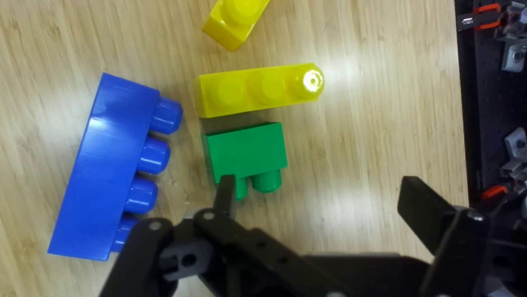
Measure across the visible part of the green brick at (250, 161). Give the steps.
Physical span ≈ 6.3 cm
Opposite edges: (209, 170), (286, 155)
Apparent span = sqrt((286 - 209)^2 + (170 - 155)^2) = 78 px
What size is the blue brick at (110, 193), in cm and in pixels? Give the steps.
Physical span ≈ 12.7 cm
Opposite edges: (90, 259), (145, 86)
Apparent span = sqrt((145 - 90)^2 + (259 - 86)^2) = 182 px
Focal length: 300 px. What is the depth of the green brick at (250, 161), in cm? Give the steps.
Depth = focal length * physical span / apparent span = 300 * 6.3 / 78 = 24.2 cm
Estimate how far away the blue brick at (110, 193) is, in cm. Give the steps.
Depth = focal length * physical span / apparent span = 300 * 12.7 / 182 = 20.9 cm
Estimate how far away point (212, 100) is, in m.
0.208
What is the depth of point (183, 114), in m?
0.230
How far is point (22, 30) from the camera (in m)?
0.208
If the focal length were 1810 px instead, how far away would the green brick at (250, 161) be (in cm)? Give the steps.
Depth = focal length * physical span / apparent span = 1810 * 6.3 / 78 = 146.2 cm
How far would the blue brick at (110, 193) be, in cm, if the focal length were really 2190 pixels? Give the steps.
Depth = focal length * physical span / apparent span = 2190 * 12.7 / 182 = 152.8 cm
